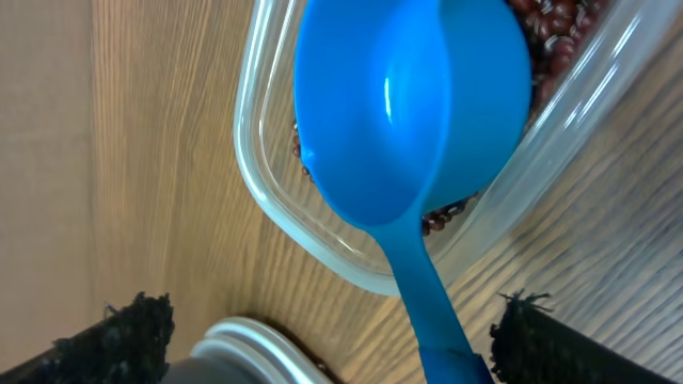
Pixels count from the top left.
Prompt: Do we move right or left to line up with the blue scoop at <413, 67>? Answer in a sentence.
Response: The lateral correction needed for the blue scoop at <413, 67> is to the right.

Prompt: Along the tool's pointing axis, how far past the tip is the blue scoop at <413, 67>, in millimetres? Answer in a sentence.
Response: The fingertips would draw level with the blue scoop at <413, 67> after a forward move of 87 millimetres.

